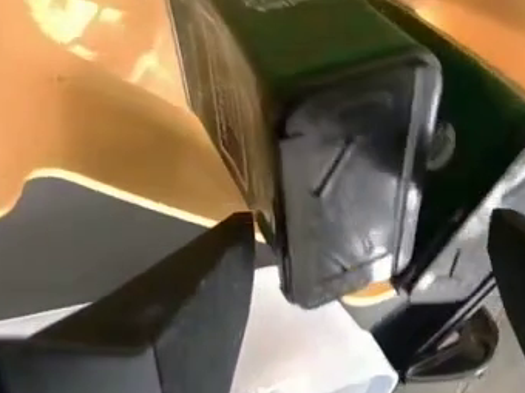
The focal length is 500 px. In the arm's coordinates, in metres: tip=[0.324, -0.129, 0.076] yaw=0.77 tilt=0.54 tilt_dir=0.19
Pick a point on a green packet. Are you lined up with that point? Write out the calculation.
Green packet: at (314, 82)
Going straight down, the gripper lands at: (368, 240)
Gap right in the picture ≈ -0.012 m
Gap up in the picture ≈ 0.041 m
Picture right, in the arm's axes = (cos(yaw), sin(yaw)) = (cos(0.77), sin(0.77)) = (0.718, 0.696)
Picture up, in the arm's axes = (-sin(yaw), cos(yaw)) = (-0.696, 0.718)
Move = gap right · picture right + gap up · picture up = -0.012 · (0.718, 0.696) + 0.041 · (-0.696, 0.718) = (-0.037, 0.021) m
Goal = tip + move = (0.324, -0.129) + (-0.037, 0.021) = (0.287, -0.108) m
Length of the move = √((-0.037)² + 0.021²) = 0.043 m
Lined up (within 0.02 m)? 0.043 ≥ 0.02, so no
